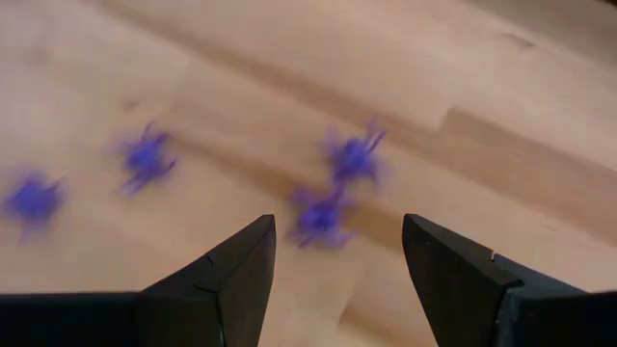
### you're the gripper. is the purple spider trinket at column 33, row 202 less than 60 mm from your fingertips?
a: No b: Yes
a

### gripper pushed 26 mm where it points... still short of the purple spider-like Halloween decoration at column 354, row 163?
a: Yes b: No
a

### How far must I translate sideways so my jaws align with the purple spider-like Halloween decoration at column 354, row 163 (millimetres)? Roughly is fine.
right by 7 mm

